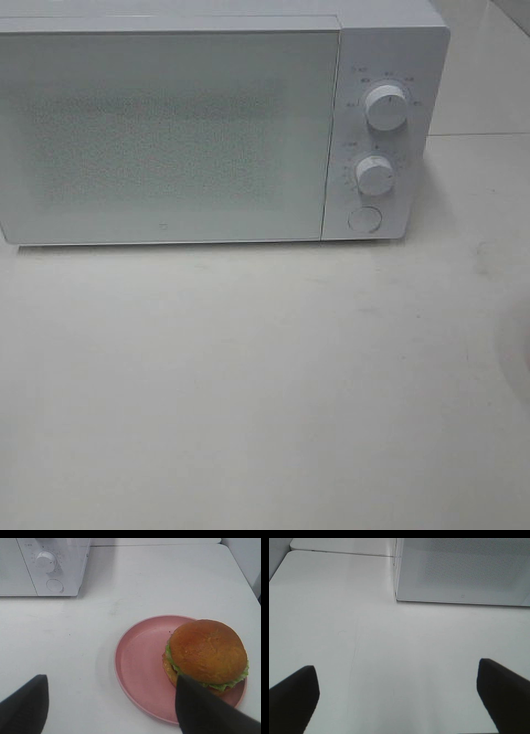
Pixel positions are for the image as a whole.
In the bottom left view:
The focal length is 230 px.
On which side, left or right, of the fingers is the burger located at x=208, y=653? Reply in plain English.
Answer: Aligning the TCP with the burger located at x=208, y=653 requires a shift to the right.
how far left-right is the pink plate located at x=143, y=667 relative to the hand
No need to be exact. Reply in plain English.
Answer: Relative to the jaws, the side-to-side position of the pink plate located at x=143, y=667 is 2 inches right.
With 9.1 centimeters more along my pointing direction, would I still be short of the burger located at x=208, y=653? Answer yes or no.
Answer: yes
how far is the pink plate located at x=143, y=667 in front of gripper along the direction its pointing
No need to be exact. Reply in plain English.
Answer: The fingertips would draw even with the pink plate located at x=143, y=667 after a forward move of 10 inches.
